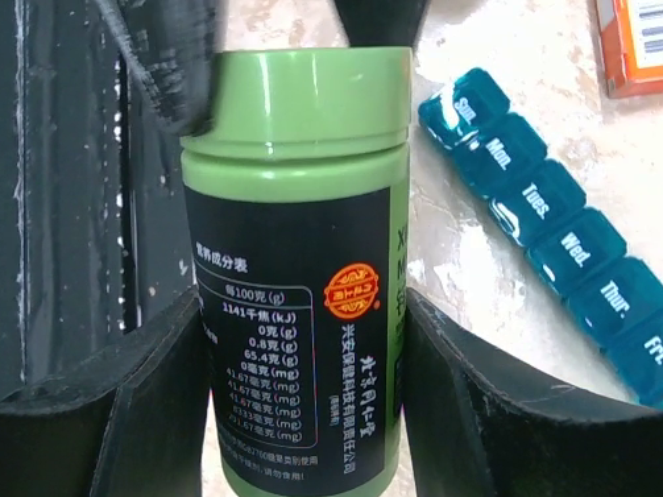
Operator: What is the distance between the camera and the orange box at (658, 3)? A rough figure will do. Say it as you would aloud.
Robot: Twenty-five centimetres
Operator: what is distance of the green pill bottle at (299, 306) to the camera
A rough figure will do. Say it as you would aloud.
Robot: Ten centimetres
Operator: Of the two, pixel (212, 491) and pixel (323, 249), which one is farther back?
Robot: Pixel (212, 491)
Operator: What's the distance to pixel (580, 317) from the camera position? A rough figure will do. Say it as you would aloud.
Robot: Twenty-four centimetres
